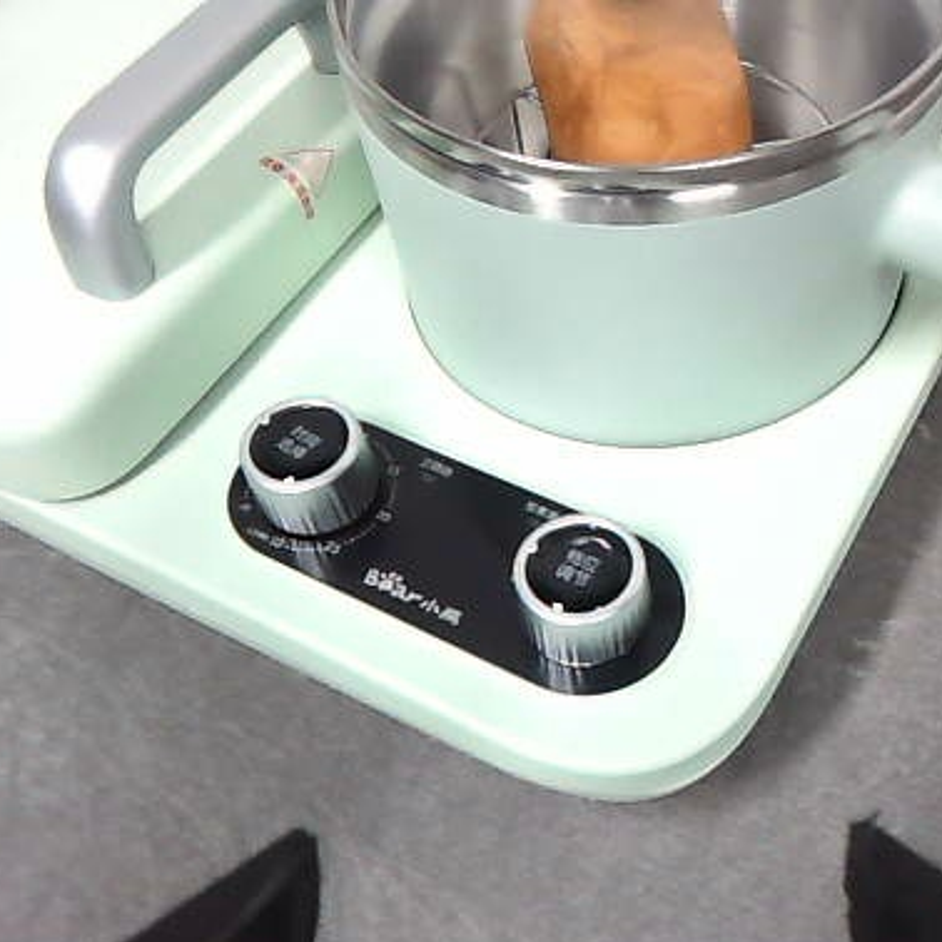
How much should the claw move across and up or down to aim at the potato at <636, 78>? In cm, please. Count left and down as positive. -> (-1.4, -9.0)
How far does the hand need to go straight ahead to be even with the potato at <636, 78>? In cm, please. -> 19.8
